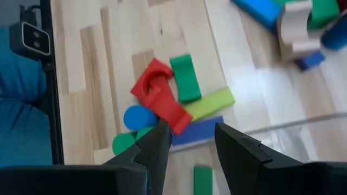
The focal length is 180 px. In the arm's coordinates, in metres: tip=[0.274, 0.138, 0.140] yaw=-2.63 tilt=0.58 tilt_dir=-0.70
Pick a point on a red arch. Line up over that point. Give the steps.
Red arch: at (158, 92)
Spot straight below the gripper: (206, 129)
Error right in the picture ≈ -0.057 m
Error up in the picture ≈ 0.046 m
Picture right, in the arm's axes = (cos(yaw), sin(yaw)) = (cos(-2.63), sin(-2.63)) = (-0.872, -0.490)
Picture up, in the arm's axes = (-sin(yaw), cos(yaw)) = (0.490, -0.872)
Move = error right · picture right + error up · picture up = -0.057 · (-0.872, -0.490) + 0.046 · (0.490, -0.872) = (0.072, -0.012) m
New position = tip + move = (0.274, 0.138) + (0.072, -0.012) = (0.346, 0.126) m
Distance to move = √(0.072² + (-0.012)²) = 0.073 m
Lined up before moving (within 0.02 m)? 0.073 ≥ 0.02, so no
